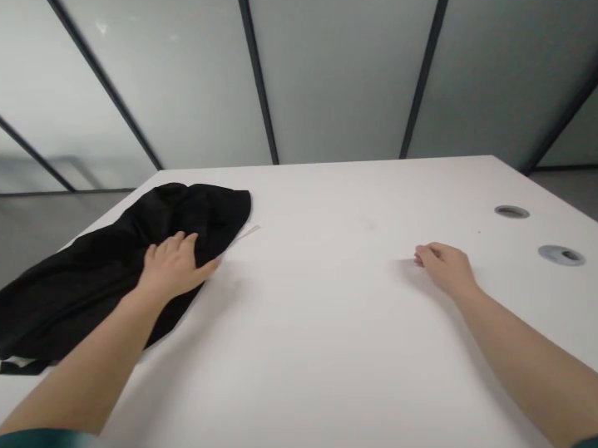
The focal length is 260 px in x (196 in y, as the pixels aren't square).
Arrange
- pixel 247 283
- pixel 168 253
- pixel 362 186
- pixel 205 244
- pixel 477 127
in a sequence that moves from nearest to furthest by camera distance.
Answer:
pixel 168 253 → pixel 247 283 → pixel 205 244 → pixel 362 186 → pixel 477 127

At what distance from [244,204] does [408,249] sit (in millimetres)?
441

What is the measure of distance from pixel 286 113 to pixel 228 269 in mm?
1803

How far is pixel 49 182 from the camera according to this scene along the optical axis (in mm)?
2700

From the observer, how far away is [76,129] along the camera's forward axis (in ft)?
6.809

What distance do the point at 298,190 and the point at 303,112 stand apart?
1.408 m

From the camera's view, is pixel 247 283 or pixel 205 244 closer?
pixel 247 283

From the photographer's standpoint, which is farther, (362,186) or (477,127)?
(477,127)

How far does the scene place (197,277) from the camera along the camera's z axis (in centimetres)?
38.7

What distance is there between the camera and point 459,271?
15.58 inches

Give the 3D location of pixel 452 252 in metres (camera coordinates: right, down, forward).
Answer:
(0.250, 0.062, 0.419)

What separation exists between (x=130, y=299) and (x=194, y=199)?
39.3 centimetres

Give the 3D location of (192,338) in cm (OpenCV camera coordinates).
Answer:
(-15.8, 22.6, 37.2)

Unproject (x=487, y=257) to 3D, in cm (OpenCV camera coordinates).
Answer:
(36.7, 8.7, 50.0)

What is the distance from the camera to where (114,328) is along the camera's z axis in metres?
0.299

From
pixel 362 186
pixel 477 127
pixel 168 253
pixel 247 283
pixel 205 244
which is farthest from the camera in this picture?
pixel 477 127

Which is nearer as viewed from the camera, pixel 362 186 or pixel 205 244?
pixel 205 244

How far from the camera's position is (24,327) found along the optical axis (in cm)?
35.0

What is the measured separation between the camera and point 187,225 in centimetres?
56.9

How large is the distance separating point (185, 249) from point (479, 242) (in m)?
0.571

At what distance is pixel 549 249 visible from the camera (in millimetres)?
504

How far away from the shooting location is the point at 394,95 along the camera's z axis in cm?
176.0

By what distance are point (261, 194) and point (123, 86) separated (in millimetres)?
1833
